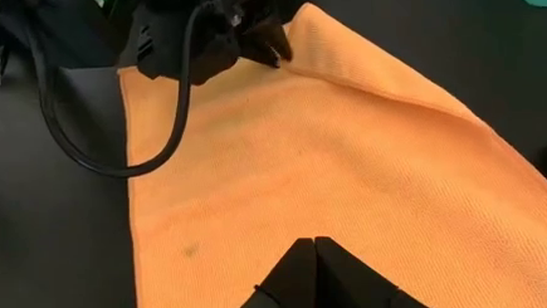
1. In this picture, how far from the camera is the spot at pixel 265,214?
29.7 cm.
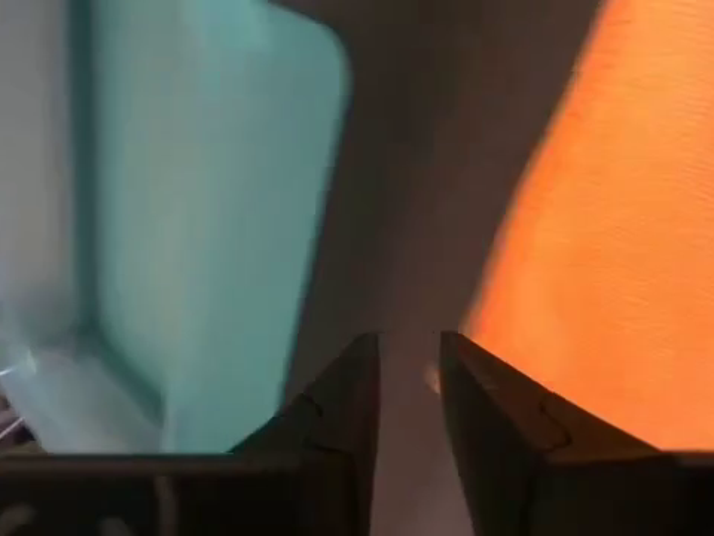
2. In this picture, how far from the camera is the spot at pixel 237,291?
22.9 cm.
